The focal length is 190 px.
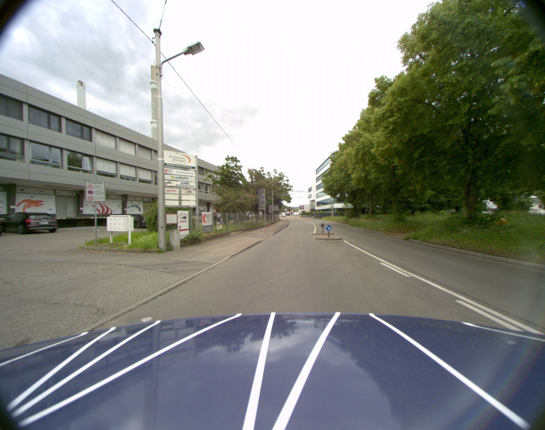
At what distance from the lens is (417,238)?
12263mm

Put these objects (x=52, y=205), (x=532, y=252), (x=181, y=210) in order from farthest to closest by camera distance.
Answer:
(x=52, y=205) > (x=181, y=210) > (x=532, y=252)

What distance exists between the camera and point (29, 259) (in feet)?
23.5

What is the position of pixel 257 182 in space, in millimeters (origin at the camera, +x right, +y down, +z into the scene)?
(-2513, -5505, 30459)

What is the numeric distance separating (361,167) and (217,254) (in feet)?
56.6

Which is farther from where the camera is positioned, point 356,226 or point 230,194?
point 356,226

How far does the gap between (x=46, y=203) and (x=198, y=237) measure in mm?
21123

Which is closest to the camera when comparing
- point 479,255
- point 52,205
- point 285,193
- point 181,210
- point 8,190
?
point 479,255

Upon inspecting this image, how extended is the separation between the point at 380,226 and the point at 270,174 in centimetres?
4234

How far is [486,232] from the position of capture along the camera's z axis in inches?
372

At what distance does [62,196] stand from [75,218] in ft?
9.88

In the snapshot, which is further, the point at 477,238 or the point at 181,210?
the point at 181,210

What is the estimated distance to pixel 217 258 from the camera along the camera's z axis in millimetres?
7932

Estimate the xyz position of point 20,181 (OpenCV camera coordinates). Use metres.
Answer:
(-21.77, -3.03, 16.43)

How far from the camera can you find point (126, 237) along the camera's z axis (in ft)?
34.7

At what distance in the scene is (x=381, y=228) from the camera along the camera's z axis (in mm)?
17921

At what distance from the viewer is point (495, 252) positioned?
291 inches

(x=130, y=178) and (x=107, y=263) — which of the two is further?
(x=130, y=178)

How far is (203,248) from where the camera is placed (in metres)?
10.2

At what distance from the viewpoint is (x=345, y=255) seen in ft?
28.0

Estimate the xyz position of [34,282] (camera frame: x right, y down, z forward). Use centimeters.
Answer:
(-618, 169, 494)

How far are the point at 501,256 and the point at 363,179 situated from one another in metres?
15.2

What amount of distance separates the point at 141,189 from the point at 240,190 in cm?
1463
